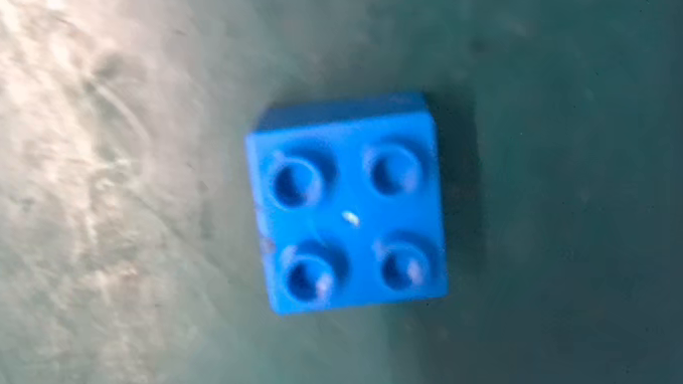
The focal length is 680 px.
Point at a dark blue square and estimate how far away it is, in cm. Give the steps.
Pixel: (344, 169)
Edges: (257, 214), (439, 192)
Span in the image = √((439 - 257)² + (214 - 192)²) = 183 px
Actual span ≈ 3.1 cm
Distance from the camera = focal length × actual span / span in the image = 680 × 3.1 / 183 = 11.5 cm
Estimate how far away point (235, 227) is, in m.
0.138
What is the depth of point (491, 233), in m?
0.139
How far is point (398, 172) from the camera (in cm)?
11.4
